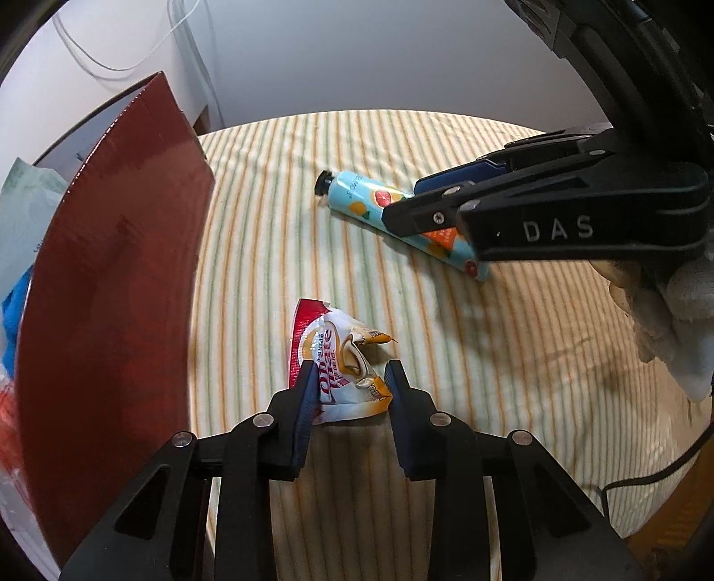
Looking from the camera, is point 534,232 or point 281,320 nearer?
point 534,232

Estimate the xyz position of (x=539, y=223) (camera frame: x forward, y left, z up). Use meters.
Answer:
(0.062, -0.052, 0.020)

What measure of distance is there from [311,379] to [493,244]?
7.9 cm

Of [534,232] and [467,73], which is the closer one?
[534,232]

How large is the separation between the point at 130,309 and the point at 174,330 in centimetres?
3.4

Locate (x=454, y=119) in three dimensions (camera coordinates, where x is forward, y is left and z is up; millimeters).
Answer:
(189, -87, 149)

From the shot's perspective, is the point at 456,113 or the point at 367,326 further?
the point at 456,113

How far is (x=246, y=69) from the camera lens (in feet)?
1.220

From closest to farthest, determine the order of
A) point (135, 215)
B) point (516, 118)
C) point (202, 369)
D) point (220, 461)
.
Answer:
point (220, 461)
point (135, 215)
point (202, 369)
point (516, 118)

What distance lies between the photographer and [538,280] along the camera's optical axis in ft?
0.453

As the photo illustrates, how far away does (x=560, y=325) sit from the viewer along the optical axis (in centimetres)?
12.8

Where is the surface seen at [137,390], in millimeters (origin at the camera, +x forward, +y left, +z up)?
(81, 87, -39)

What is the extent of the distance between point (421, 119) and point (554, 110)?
61.6cm

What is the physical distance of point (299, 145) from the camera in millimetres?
175

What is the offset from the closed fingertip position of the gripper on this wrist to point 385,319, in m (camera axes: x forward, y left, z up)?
(0.000, -0.016, 0.023)

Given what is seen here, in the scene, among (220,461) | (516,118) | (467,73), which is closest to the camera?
(220,461)

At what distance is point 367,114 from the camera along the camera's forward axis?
189 mm

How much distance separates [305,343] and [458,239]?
0.088 meters

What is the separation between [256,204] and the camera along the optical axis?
157mm

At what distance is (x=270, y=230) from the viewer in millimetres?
149

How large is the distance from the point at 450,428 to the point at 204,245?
15.8 centimetres

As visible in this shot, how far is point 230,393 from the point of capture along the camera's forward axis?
4.66 inches

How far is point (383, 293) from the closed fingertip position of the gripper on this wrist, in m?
0.039

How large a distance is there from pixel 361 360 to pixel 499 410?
0.247 feet

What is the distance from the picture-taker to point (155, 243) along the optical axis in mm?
104

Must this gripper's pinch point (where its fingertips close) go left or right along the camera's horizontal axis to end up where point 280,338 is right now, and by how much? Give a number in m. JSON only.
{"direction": "left", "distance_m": 0.034}

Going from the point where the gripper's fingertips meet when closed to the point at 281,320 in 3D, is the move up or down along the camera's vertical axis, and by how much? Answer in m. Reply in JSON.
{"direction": "up", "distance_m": 0.023}
